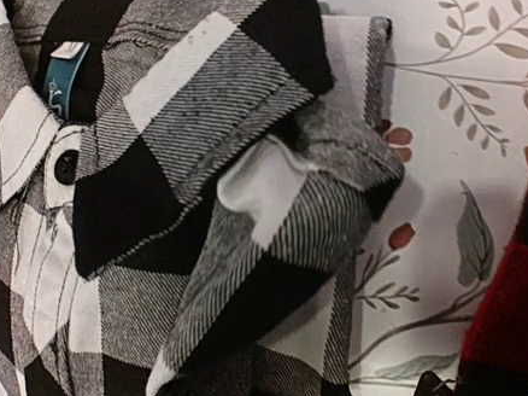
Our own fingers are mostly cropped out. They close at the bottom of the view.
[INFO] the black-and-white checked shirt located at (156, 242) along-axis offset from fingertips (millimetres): 32
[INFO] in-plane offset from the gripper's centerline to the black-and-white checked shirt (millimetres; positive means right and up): (-41, +25)
